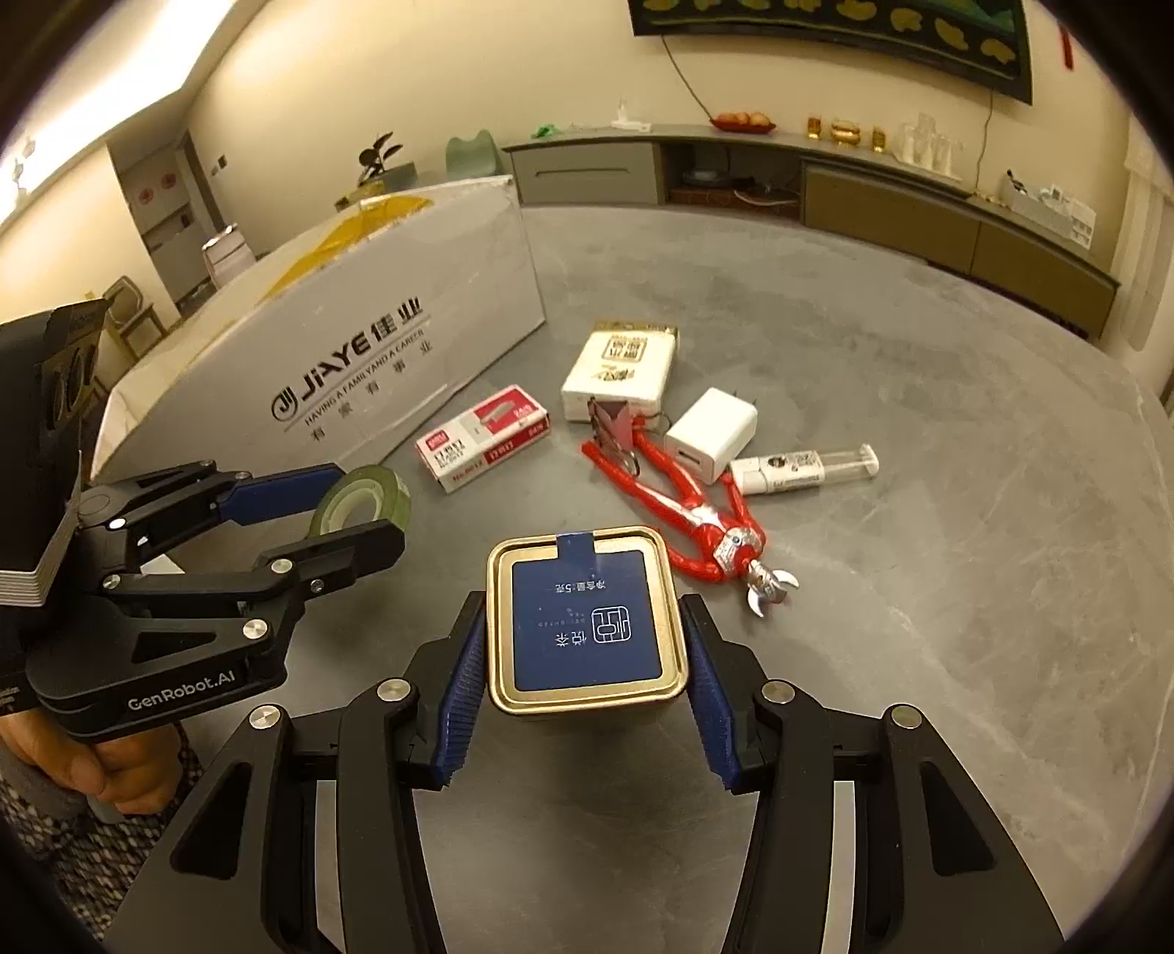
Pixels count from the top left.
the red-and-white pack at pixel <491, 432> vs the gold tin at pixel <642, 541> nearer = gold tin
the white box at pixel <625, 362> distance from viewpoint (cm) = 24.8
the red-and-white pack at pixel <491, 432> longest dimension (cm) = 7.1
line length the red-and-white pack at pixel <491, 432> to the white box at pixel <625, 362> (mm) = 84
